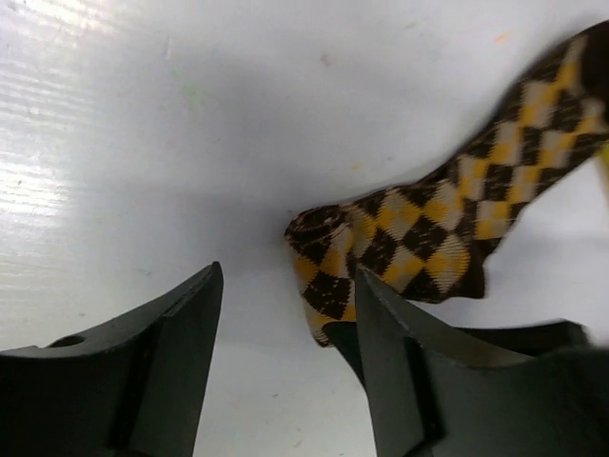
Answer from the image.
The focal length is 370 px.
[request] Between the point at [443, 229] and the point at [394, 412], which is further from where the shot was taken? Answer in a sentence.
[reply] Depth comparison of the point at [394, 412] and the point at [443, 229]: the farther is the point at [443, 229].
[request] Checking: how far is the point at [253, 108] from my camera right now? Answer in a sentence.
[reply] Measured from the camera, the point at [253, 108] is 17.0 cm away.
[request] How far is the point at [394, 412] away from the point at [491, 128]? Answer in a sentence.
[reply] The 3D distance between the point at [394, 412] and the point at [491, 128] comes to 18.7 cm.
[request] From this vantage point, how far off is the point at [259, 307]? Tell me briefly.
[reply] The depth of the point at [259, 307] is 21.3 cm.
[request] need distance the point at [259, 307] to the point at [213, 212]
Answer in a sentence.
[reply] A string stretched from the point at [259, 307] to the point at [213, 212] would measure 6.4 cm.
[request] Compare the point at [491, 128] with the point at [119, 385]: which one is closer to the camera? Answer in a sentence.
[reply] Of the point at [491, 128] and the point at [119, 385], the shallower in depth is the point at [119, 385].
